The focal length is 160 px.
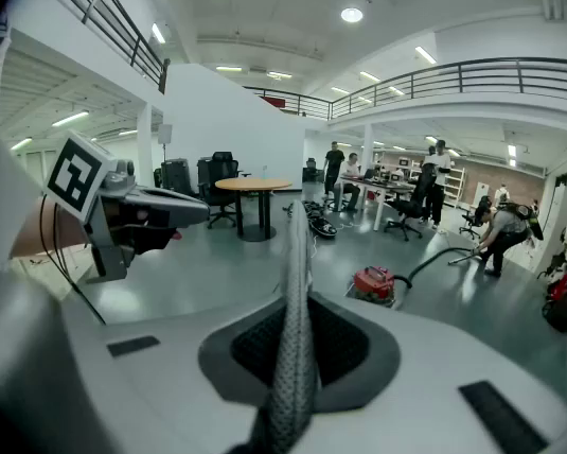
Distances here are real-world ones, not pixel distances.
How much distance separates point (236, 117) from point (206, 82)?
4.063ft

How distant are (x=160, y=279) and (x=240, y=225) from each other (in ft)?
3.96

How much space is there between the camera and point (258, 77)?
6.73 meters

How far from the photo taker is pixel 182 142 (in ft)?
10.88

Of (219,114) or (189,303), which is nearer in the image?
(189,303)

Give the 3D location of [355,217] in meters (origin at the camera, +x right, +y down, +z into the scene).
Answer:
(1.449, -0.169, 3.009)

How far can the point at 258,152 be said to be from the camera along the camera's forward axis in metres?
4.15

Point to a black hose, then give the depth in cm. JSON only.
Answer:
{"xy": [430, 260], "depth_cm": 158.2}

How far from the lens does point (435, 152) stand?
2.34m

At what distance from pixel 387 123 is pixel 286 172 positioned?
3.41 meters

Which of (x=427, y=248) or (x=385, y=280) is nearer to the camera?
(x=385, y=280)

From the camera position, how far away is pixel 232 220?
2679 mm

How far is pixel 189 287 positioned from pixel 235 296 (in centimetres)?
46.5

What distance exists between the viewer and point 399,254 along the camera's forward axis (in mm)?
1798

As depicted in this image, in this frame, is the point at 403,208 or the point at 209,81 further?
the point at 209,81

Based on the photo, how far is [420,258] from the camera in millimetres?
1663

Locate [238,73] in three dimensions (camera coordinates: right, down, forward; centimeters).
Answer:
(-260.1, -792.8, 622.1)

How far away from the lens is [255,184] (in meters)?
1.92
